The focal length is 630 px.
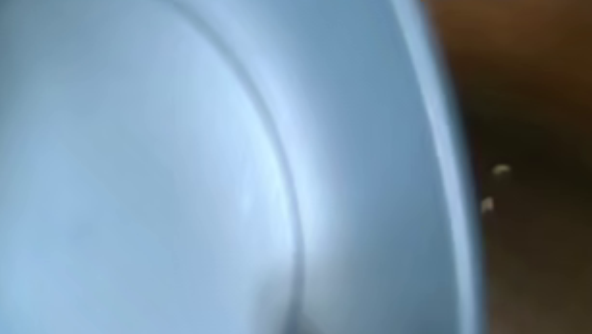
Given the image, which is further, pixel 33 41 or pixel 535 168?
pixel 535 168

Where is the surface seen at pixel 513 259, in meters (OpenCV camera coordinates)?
(0.121, 0.052, 0.345)

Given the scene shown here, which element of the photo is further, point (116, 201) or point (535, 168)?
point (535, 168)

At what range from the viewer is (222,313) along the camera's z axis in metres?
0.124

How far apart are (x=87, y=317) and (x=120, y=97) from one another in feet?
0.165

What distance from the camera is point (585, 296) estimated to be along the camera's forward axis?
321 millimetres

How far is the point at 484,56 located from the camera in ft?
1.325

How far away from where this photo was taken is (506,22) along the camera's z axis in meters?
0.406

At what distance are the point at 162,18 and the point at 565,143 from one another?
294 millimetres

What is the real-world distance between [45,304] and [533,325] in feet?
0.870

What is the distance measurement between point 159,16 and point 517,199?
0.283 m

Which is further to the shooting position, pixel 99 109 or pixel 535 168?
pixel 535 168

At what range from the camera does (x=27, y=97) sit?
0.469 feet

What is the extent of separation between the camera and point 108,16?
12.9 centimetres

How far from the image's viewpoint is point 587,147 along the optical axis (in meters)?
0.350

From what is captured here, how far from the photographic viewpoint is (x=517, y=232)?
34.9cm

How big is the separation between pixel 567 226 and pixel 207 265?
27.0 cm

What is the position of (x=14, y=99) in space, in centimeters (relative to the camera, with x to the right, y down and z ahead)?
(-6.5, -1.5, 14.5)

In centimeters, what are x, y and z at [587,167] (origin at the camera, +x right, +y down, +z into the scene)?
(16.0, 0.0, 34.6)

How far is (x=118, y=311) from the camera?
0.136m

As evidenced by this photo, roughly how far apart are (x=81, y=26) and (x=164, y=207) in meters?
0.042
